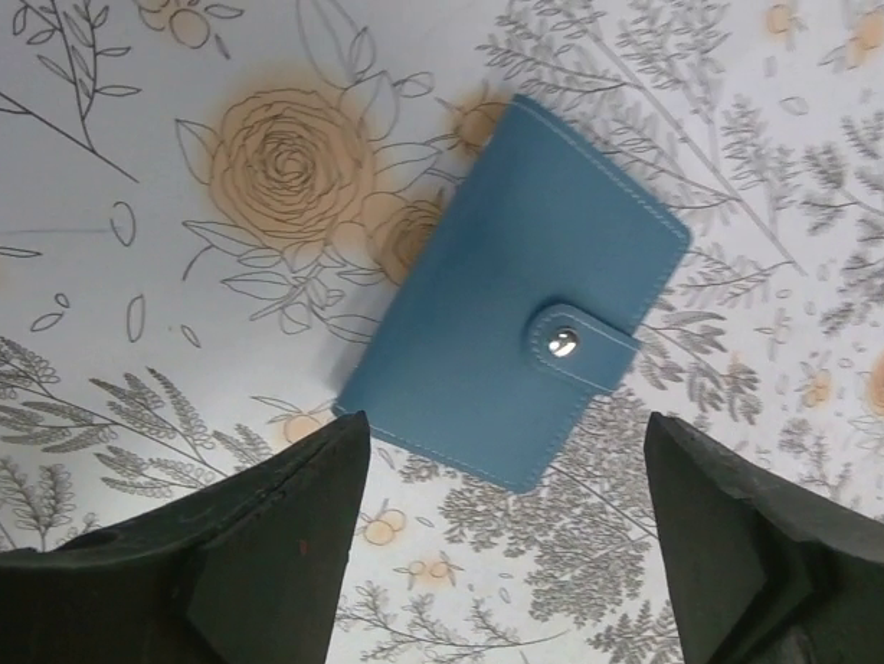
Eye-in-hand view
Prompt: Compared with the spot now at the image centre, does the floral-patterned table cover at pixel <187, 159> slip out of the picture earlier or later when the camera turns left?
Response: Later

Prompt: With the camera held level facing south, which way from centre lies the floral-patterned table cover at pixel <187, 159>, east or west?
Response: East

